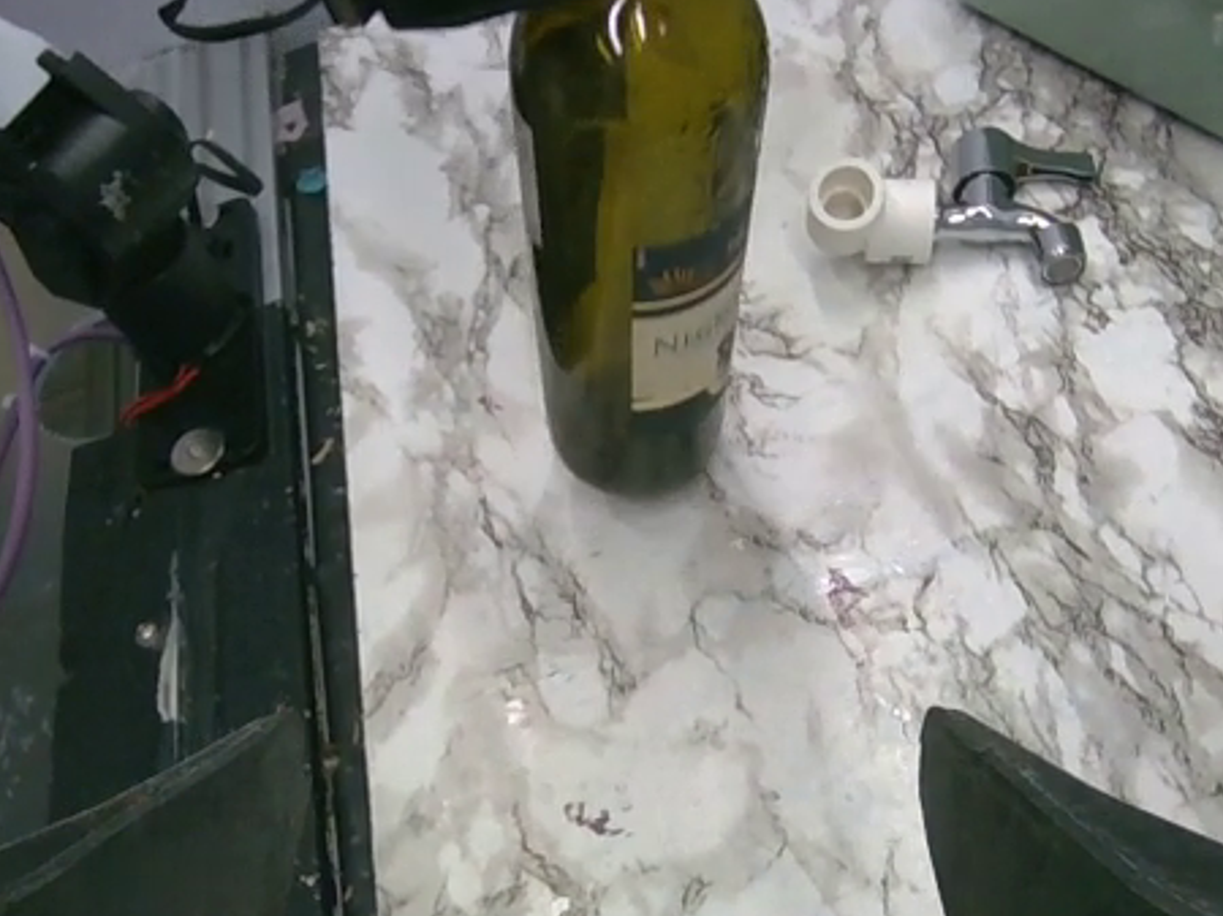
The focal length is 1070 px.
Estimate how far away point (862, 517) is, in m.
0.448
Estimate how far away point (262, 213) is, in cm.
63.6
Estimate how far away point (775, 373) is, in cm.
49.3
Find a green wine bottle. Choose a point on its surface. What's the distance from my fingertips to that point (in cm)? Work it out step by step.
Where the fingertips would meet: at (607, 740), depth: about 14.9 cm
Green wine bottle: at (637, 82), depth: about 27.6 cm
Ahead = object depth - fingertip depth = 27.6 - 14.9 = 12.7 cm
Right of the fingertips: about 0.3 cm
Down from the fingertips: about -15.4 cm
Straight-line distance = sqrt(ahead^2 + right^2 + down^2) = sqrt(12.7^2 + 0.3^2 + (-15.4)^2) = 20.0 cm
